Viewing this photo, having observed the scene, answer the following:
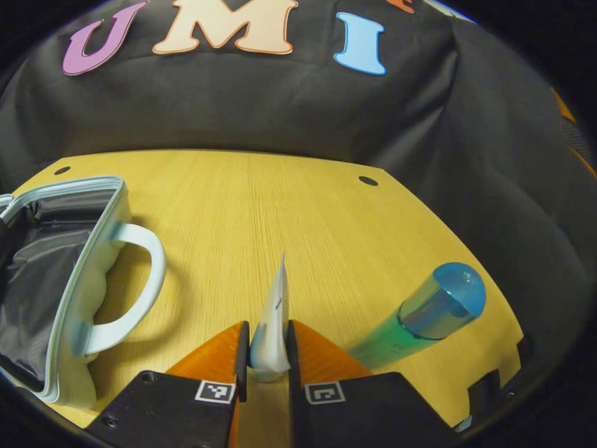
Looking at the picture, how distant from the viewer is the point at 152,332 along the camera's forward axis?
5.45 inches

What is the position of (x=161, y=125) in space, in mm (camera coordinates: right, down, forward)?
(-345, -299, 447)

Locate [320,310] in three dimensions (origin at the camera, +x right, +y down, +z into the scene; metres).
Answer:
(0.023, 0.095, 0.201)

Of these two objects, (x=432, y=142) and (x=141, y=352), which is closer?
(x=141, y=352)

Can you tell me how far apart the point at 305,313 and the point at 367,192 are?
1.153 feet

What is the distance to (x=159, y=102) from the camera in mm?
401

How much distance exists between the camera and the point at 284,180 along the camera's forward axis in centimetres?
43.5

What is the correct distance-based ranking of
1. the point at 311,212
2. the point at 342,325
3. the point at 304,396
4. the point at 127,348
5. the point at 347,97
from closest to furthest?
1. the point at 304,396
2. the point at 127,348
3. the point at 342,325
4. the point at 311,212
5. the point at 347,97

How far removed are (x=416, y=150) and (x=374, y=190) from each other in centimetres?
27.5

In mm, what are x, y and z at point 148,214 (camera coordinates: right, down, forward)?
(-217, -19, 270)

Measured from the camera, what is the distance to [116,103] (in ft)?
1.154

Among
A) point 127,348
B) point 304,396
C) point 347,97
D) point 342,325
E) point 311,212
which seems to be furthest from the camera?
point 347,97

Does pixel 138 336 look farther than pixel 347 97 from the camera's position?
No

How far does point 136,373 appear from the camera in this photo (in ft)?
0.326

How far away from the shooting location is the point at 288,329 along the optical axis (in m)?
0.120

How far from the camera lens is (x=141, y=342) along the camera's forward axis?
0.126m

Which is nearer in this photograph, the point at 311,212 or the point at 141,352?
the point at 141,352

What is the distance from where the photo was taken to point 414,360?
0.529ft

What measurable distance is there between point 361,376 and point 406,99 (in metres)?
0.756

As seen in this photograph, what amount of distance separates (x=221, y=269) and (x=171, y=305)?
70 mm

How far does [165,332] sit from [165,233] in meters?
0.150

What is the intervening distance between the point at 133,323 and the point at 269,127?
55.9 cm

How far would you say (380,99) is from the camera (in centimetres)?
52.4
